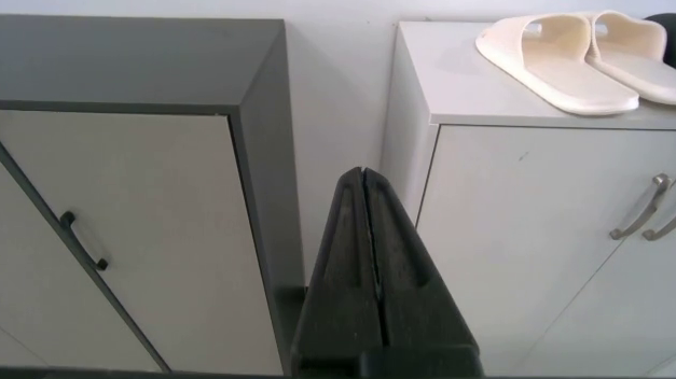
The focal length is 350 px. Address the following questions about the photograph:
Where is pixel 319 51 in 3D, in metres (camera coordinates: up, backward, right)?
(0.205, -0.524, -0.027)

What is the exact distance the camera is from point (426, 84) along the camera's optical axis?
1.107 ft

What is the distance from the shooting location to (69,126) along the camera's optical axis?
1.079 feet

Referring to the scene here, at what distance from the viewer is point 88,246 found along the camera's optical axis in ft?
1.448

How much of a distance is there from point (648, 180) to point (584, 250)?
10.8cm

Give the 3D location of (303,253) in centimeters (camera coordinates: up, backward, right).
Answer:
(-15.0, -82.1, -8.0)

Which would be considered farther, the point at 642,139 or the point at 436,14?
the point at 436,14

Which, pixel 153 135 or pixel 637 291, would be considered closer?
pixel 153 135

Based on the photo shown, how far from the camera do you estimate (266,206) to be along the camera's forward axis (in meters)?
0.444

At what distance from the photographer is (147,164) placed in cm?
35.5

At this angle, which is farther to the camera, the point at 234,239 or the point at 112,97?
the point at 234,239

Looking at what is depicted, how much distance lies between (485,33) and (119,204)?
45.1 cm

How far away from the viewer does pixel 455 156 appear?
1.059 ft

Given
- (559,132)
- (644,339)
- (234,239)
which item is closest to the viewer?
(559,132)

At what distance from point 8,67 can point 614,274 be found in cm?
73.7

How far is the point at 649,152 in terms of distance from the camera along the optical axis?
0.314 meters

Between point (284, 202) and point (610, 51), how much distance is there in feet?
1.473

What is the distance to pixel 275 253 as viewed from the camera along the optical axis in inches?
20.30

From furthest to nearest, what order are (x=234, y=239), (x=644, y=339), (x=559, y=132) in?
(x=644, y=339), (x=234, y=239), (x=559, y=132)

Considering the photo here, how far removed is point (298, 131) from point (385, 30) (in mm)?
217

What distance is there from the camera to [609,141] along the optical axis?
30.8 centimetres

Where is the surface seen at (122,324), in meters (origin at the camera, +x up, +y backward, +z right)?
(-0.219, -0.561, -0.349)

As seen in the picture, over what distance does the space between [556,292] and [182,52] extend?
56.0 cm
